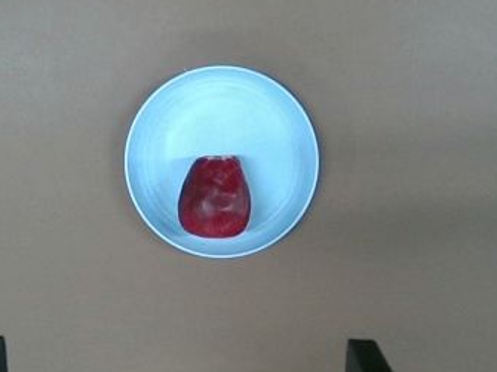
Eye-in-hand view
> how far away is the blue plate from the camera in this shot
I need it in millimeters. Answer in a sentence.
From the lens, the blue plate is about 604 millimetres away.
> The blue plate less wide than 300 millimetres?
Yes
